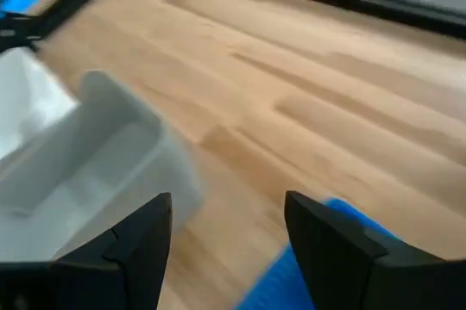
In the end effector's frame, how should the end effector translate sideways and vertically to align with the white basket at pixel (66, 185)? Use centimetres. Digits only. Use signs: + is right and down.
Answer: (-17.7, 9.5)
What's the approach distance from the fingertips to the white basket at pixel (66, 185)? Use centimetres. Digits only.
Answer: 20.2
